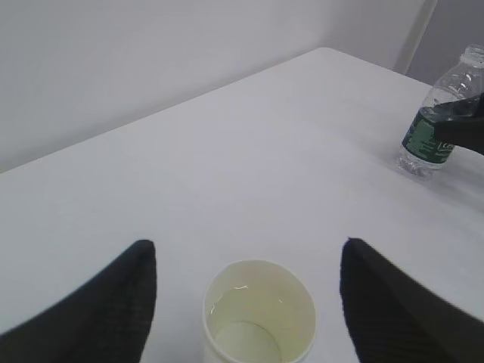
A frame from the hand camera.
My fingers vs the paper cup at [259, 314]: how far apart, left to right? 1.0 centimetres to the right
how much further forward from the jaw tips to the paper cup at [259, 314] Roughly 12.4 centimetres
In the left-right direction, how far is the bottle at [454, 98] from the fingers? 25.9 centimetres to the right
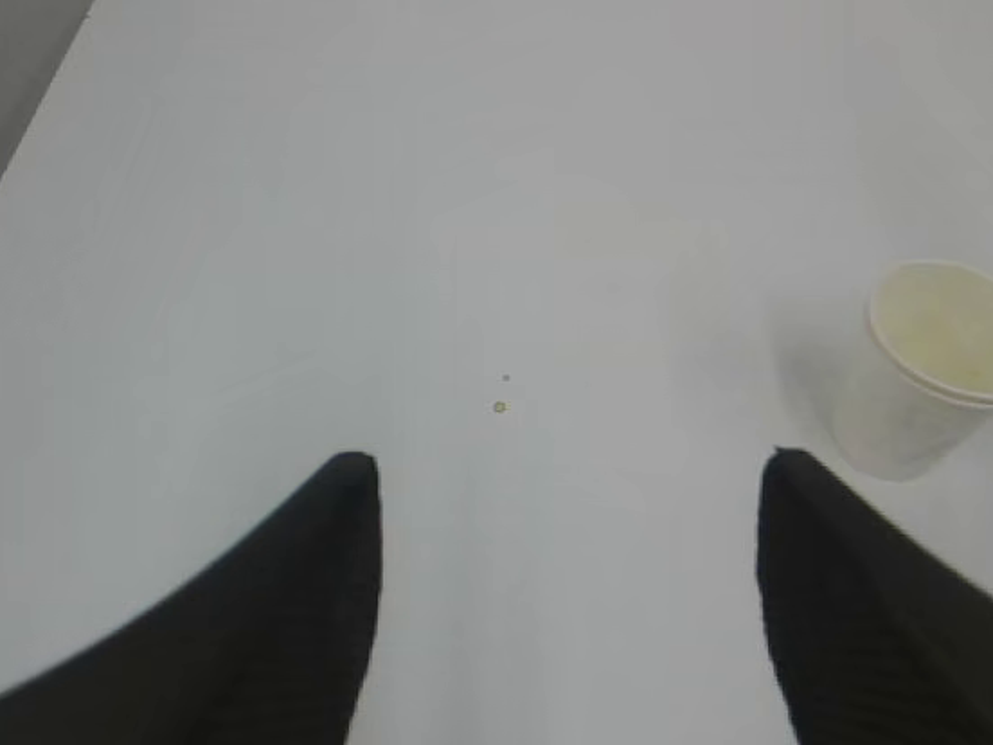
My fingers vs the cup at [952, 348]: how far apart, left to right? 17.9 centimetres to the right
how much further forward from the jaw tips to the cup at [952, 348] Roughly 27.2 centimetres
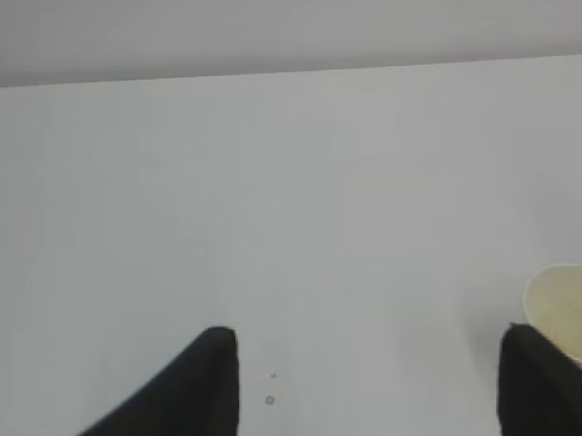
My fingers vs the paper cup at [577, 305]: how far apart, left to right? 13.9 centimetres to the right
how much further forward from the jaw tips to the paper cup at [577, 305] Roughly 25.0 centimetres
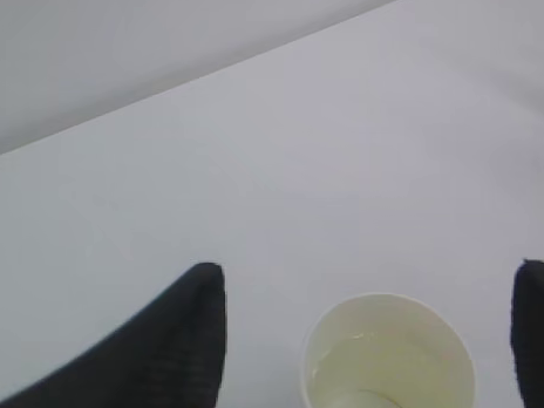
My fingers vs the cup at [388, 378]: how far apart, left to right? 1.2 centimetres to the right
how much further forward from the jaw tips to the cup at [388, 378] Roughly 12.3 centimetres
